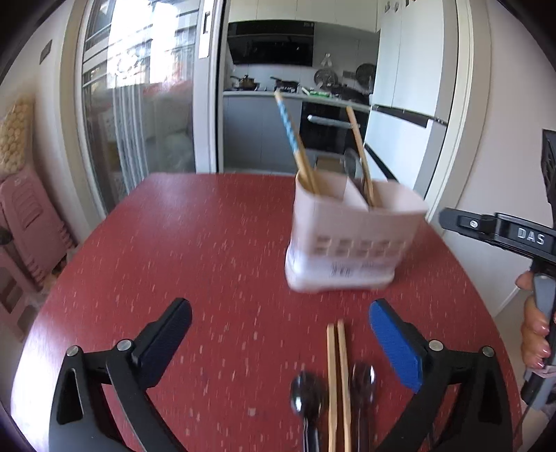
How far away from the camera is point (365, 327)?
22.8 cm

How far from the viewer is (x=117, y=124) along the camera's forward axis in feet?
1.695

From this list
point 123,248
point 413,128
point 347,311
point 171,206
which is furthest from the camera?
point 413,128

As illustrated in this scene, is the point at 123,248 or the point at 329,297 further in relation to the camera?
the point at 123,248

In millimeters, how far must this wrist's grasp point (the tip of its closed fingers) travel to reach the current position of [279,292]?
137

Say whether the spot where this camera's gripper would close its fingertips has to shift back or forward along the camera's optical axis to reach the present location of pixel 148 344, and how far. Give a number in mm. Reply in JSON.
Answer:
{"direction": "back", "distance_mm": 67}

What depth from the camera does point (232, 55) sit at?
1.664m

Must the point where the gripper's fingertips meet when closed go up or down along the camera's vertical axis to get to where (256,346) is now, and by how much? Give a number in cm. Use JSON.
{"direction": "down", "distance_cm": 7.9}

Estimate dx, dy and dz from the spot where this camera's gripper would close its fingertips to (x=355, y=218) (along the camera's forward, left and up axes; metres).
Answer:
(0.063, -0.071, 0.053)

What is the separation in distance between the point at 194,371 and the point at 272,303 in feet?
0.400

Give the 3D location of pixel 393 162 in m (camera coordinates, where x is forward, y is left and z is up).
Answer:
(0.766, -0.471, 0.312)

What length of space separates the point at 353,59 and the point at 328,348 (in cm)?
250.7

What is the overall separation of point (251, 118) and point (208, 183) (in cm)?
154.5

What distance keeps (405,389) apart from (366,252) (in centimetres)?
16.8

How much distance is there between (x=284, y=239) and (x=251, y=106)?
1.771 meters

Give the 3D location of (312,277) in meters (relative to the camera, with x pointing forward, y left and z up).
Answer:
(0.253, -0.038, -0.048)

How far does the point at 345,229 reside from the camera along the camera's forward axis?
0.669 feet

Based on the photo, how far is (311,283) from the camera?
25.6 centimetres

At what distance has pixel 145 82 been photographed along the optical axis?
1.414 feet

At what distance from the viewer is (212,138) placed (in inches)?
20.51

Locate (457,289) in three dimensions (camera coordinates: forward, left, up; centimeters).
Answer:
(27.2, -30.9, -9.0)

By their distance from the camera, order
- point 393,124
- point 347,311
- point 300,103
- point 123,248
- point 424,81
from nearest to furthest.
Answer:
point 347,311
point 123,248
point 424,81
point 393,124
point 300,103

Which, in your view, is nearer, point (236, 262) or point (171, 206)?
point (236, 262)

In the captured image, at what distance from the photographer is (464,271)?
0.306 meters

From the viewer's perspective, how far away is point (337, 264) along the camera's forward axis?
23.9 cm

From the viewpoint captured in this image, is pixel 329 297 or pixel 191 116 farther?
pixel 191 116

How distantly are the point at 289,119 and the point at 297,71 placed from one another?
2244mm
